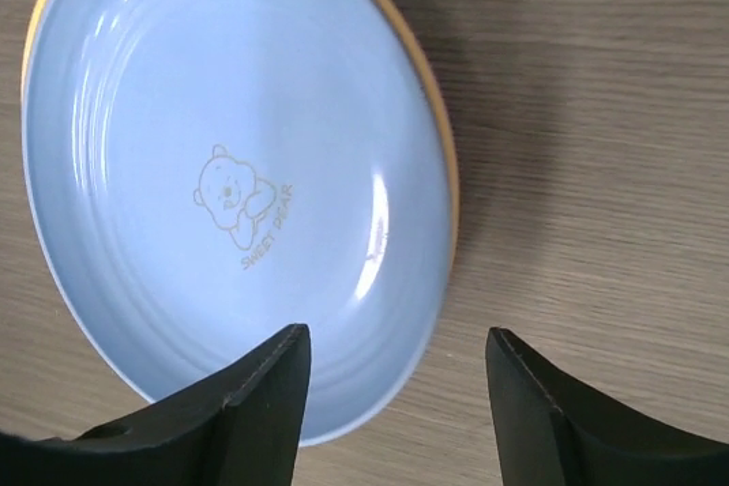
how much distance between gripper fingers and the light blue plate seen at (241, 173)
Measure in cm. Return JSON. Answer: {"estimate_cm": 12.0}
